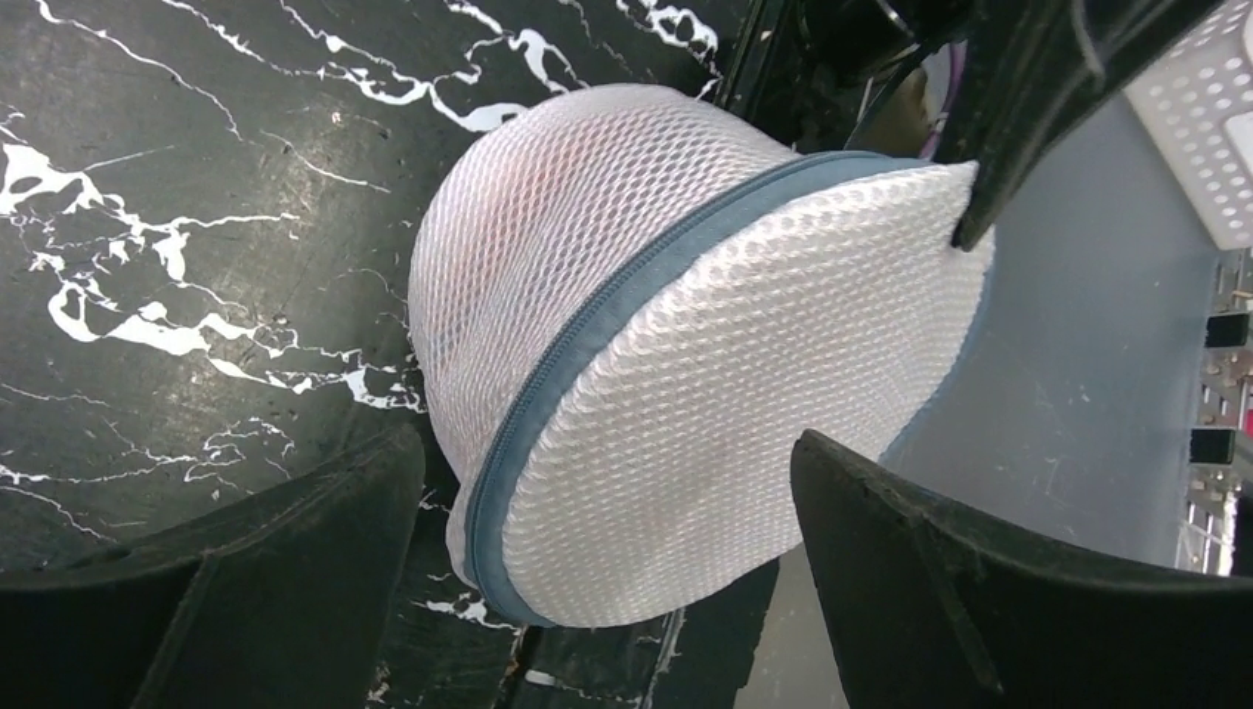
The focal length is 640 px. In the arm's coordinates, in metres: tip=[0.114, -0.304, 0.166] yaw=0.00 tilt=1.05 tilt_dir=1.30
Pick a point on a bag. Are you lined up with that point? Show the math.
Bag: at (693, 294)
Going straight down, the gripper lands at: (604, 436)
Error right in the picture ≈ 0.001 m
Error up in the picture ≈ 0.026 m
Picture right, in the arm's axes = (cos(yaw), sin(yaw)) = (cos(0.00), sin(0.00)) = (1.000, 0.000)
Picture up, in the arm's axes = (-sin(yaw), cos(yaw)) = (0.000, 1.000)
Move = error right × picture right + error up × picture up = 0.001 × (1.000, 0.000) + 0.026 × (0.000, 1.000) = (0.001, 0.026) m
New position = tip + move = (0.114, -0.304) + (0.001, 0.026) = (0.115, -0.278) m
Distance to move = √(0.001² + 0.026²) = 0.026 m
Lined up (within 0.02 m)? 0.026 ≥ 0.02, so no
